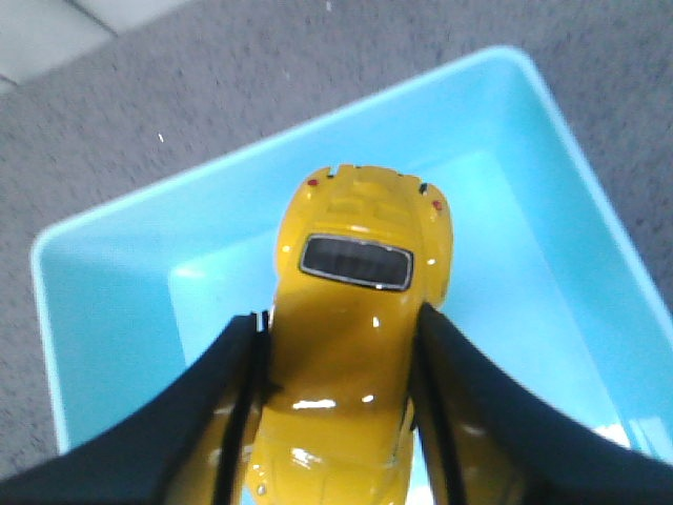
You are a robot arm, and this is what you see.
### Between the surface at [361, 159] and the surface at [177, 315], which is at greater depth? Reply in plain English.
Given the surface at [361, 159] and the surface at [177, 315], the farther one from the lens is the surface at [177, 315].

### please estimate depth for the surface at [516, 28]
Report lengths in centimetres. Roughly is fine. Reply in plain English.
The depth of the surface at [516, 28] is 33 cm.

### Tell me the distance from the viewpoint to the surface at [238, 20]. Report lengths in centimetres. Roughly is fine. Reply in plain English.
The surface at [238, 20] sits 38 cm from the camera.

### Are the camera and the surface at [603, 119] separated by more than 10 cm?
yep

### Could you check which is nearer to the camera, the surface at [280, 299] or the surface at [478, 89]? Reply in plain English.
Between the surface at [280, 299] and the surface at [478, 89], the lens is nearest to the surface at [280, 299].

### How far would I have to move to get from the surface at [478, 89] to the surface at [238, 20] in a straight line, in centimetres? Roughly is fine. Reply in plain English.
The distance separating the surface at [478, 89] and the surface at [238, 20] is roughly 22 cm.

### Find the real distance, not the image one, between the surface at [280, 299] and the surface at [177, 315]. Report lengths in centimetres. Roughly is fine. Reply in plain English.
The vector from the surface at [280, 299] to the surface at [177, 315] has a length of 23 cm.

